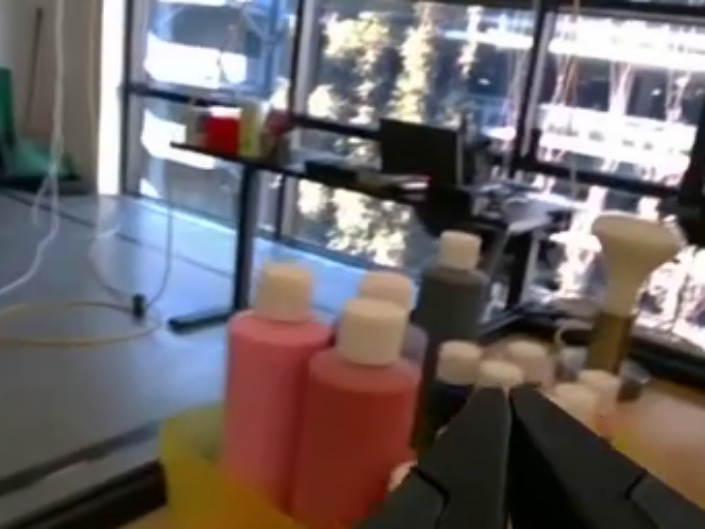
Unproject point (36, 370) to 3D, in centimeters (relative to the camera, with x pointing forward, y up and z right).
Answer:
(238.8, -36.4, -105.6)

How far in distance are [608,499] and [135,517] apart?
37.9 cm

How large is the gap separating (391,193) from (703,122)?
1.193 metres

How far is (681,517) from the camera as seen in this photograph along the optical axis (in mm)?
60

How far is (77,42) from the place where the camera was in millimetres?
4664

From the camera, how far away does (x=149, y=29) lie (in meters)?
4.733

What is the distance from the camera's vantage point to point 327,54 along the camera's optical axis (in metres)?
4.004

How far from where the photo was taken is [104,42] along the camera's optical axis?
4615mm

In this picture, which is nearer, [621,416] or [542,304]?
[621,416]

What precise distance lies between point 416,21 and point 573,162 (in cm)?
116.3

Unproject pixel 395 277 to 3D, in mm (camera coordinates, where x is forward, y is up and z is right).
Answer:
(335, -7, 23)

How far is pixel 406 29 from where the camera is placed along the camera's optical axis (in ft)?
12.121

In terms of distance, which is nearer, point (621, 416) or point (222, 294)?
point (621, 416)

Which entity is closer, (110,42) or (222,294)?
(222,294)

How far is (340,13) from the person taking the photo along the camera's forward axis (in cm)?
391.8

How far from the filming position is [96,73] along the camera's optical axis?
4.678m

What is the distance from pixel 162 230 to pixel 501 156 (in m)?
2.200

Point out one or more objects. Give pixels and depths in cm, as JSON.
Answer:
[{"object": "pink bottles", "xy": [315, 408], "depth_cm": 30.0}]
